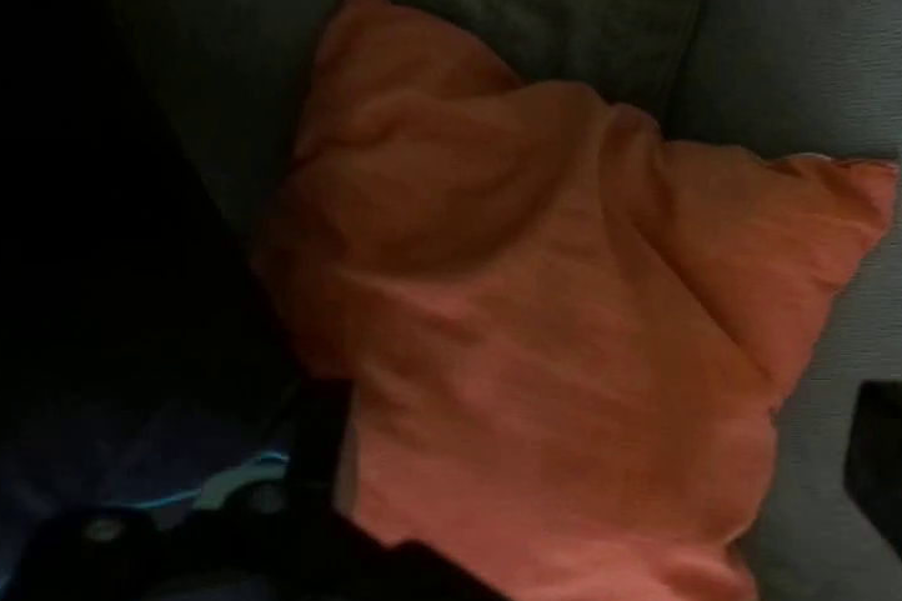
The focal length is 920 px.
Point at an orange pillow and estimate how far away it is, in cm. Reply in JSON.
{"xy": [562, 279], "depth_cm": 50.7}
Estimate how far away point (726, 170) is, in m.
0.577
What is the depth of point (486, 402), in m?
0.498
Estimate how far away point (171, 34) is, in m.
0.609
